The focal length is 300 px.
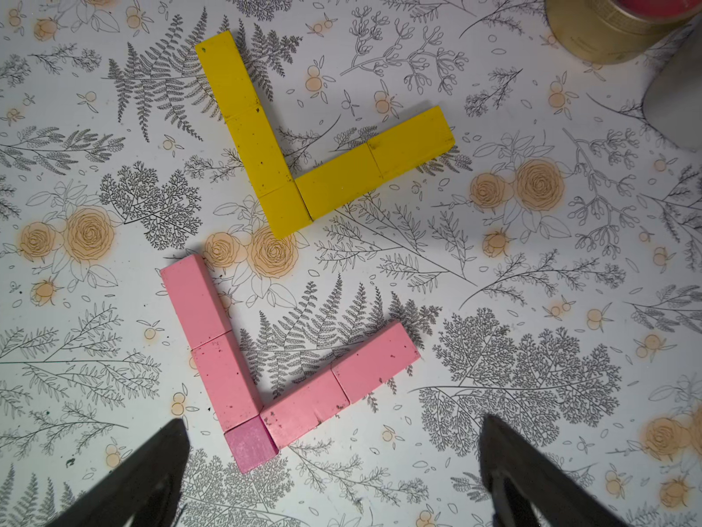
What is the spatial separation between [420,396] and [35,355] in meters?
0.306

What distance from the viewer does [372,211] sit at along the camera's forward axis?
239mm

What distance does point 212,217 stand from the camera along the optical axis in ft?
0.757

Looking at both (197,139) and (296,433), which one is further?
(197,139)

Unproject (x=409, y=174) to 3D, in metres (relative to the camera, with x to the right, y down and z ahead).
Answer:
(0.046, -0.067, 0.242)

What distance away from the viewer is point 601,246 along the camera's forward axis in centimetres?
24.9

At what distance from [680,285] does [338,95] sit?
1.002 ft

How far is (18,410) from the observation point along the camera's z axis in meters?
0.214

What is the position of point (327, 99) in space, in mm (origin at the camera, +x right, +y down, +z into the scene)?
(-20, -124, 241)

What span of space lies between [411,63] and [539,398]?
268 millimetres

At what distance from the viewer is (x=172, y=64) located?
0.234 metres

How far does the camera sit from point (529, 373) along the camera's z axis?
0.790 feet

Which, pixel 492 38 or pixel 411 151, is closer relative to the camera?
pixel 411 151

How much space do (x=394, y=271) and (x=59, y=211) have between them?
0.900ft

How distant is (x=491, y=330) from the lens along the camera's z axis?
0.241 meters

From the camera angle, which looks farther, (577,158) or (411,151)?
(577,158)

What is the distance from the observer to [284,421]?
212 millimetres

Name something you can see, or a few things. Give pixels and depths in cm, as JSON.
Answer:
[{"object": "magenta cube", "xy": [251, 445], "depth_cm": 21.0}]
